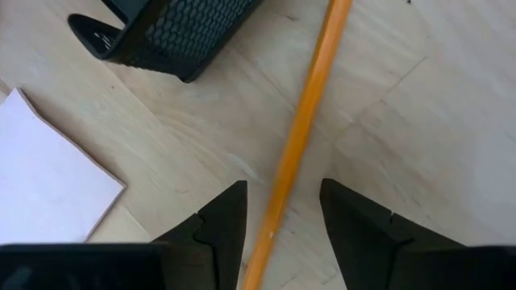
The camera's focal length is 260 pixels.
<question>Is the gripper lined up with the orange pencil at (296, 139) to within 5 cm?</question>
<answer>Yes</answer>
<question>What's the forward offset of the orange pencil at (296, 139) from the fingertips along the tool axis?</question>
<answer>0.4 in or so.</answer>
